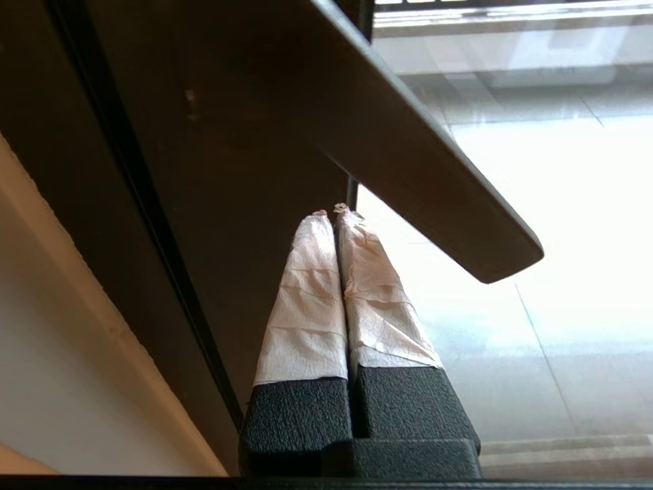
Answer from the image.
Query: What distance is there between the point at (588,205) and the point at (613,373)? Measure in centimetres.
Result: They're about 59.3 centimetres apart.
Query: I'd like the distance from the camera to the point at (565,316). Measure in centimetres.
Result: Depth: 128.2 centimetres.
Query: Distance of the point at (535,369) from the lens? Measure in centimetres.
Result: It's roughly 117.8 centimetres from the lens.
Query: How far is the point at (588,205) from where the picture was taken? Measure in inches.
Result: That's 60.6 inches.
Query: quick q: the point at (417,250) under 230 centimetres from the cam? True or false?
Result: true
